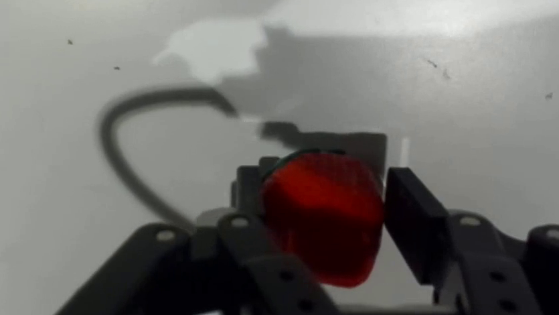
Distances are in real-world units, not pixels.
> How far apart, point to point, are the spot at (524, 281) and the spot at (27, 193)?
Somewhere around 7.0 inches.
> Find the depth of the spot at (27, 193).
7.7 inches.
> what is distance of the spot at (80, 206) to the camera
About 7.8 inches.
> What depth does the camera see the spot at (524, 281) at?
That's 4.0 inches.
